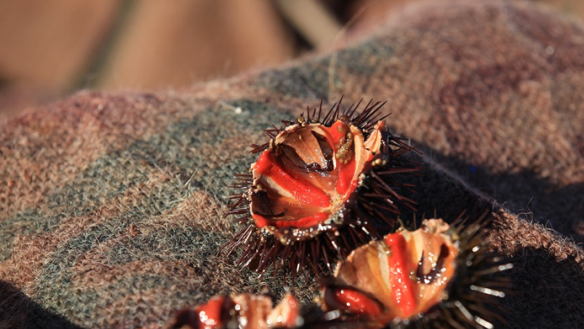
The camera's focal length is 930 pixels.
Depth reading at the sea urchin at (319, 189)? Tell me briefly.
358mm.

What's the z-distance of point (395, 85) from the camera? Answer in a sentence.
Its depth is about 444mm.

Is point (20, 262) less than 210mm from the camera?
No

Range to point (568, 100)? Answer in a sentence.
It's 454mm away.

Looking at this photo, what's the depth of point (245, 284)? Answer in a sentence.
Point (245, 284) sits about 345mm away.

